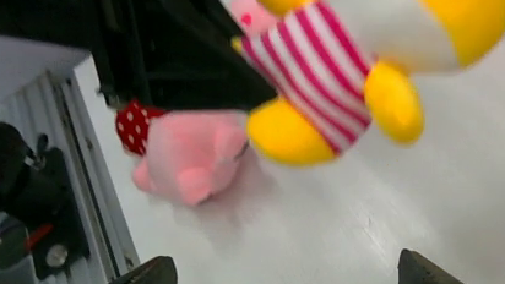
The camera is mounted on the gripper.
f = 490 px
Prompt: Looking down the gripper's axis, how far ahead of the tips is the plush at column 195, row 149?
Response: In the gripper's forward direction, the gap from the tips to the plush at column 195, row 149 measures 10.1 inches.

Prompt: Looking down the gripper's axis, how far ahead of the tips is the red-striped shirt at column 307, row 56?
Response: In the gripper's forward direction, the gap from the tips to the red-striped shirt at column 307, row 56 measures 5.6 inches.

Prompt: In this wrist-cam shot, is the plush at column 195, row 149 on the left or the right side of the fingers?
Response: Relative to the gripper, the plush at column 195, row 149 is on the left.

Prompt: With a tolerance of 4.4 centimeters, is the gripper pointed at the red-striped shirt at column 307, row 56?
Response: yes

